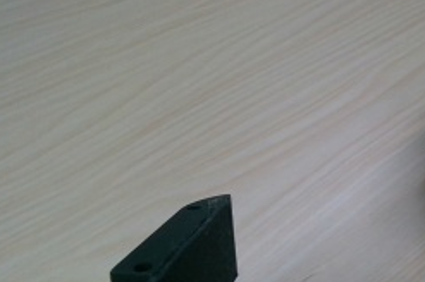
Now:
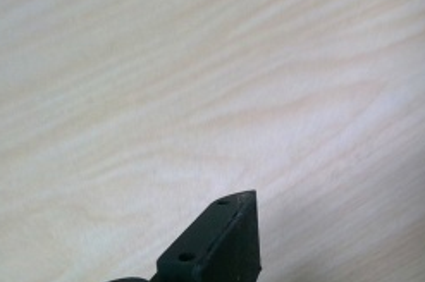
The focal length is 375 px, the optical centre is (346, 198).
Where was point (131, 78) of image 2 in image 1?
[26, 225]
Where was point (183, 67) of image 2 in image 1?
[72, 212]
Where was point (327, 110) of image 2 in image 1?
hidden
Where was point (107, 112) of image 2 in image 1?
[1, 255]
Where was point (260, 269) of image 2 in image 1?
on the gripper
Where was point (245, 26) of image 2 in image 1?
[125, 176]
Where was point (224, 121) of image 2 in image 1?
[105, 250]
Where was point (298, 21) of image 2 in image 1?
[167, 168]
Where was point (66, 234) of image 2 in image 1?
out of view
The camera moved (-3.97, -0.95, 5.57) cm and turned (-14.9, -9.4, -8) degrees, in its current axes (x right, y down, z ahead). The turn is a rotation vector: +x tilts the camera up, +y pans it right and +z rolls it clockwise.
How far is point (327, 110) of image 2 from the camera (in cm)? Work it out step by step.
Same point in image 1: hidden, so can't triangulate
Estimated depth ≈ 14.0 cm
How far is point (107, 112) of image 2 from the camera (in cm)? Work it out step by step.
Same point in image 1: (1, 255)
Lens distortion: small
Corrected for the turn = (1, 255) rotated by (14.9, 9.4, 8) degrees = (100, 117)
Disparity in x = 100 - 107 = -7 px, too small to triangulate
Estimated depth ≈ 14.9 cm
